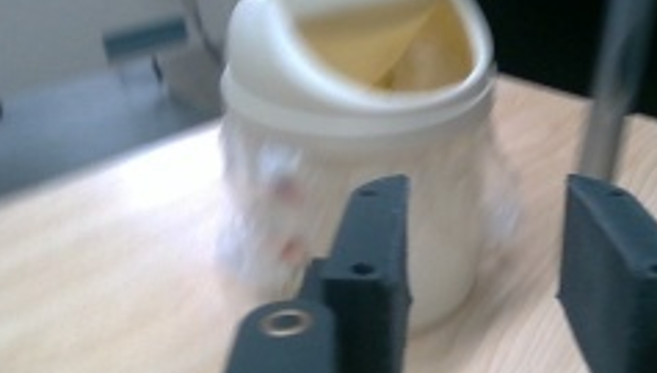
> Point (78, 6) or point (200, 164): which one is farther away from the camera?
Point (78, 6).
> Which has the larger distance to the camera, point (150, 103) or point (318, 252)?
Point (150, 103).
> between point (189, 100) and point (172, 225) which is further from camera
Point (189, 100).
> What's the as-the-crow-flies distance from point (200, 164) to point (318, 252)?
About 0.8 feet.
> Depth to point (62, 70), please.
About 4.8 feet.
